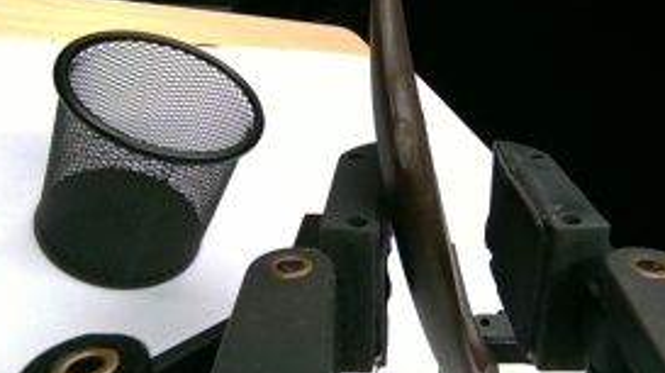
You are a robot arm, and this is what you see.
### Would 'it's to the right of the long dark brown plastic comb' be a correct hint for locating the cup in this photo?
No

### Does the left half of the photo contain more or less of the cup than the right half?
More

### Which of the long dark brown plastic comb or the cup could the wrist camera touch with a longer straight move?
The cup

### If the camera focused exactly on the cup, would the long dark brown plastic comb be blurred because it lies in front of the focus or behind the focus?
In front of the focus

